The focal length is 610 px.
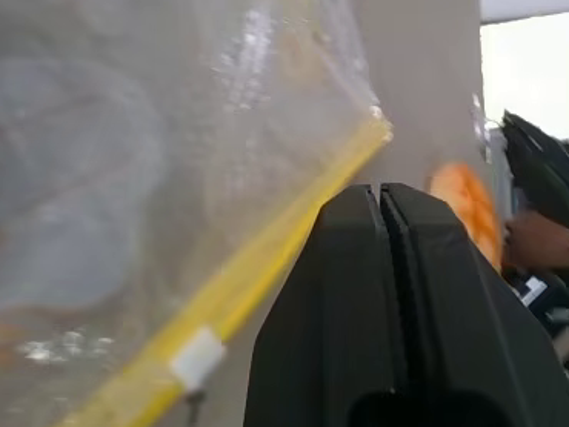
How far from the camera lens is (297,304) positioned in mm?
72

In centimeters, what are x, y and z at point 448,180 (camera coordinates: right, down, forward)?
(9.1, -1.8, 33.3)

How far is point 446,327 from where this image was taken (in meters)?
0.06

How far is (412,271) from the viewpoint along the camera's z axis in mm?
70

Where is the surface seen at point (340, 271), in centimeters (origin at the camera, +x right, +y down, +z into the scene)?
(0.7, 0.7, 7.1)

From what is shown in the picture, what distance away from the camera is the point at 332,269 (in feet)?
0.23

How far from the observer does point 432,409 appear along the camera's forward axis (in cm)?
6.0

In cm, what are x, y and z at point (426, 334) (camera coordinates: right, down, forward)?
(1.5, 1.2, 6.2)

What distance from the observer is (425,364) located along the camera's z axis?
61mm

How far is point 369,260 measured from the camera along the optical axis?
2.87 inches

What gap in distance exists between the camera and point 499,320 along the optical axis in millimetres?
65

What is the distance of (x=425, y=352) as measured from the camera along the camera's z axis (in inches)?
2.42

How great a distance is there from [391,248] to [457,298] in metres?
0.01
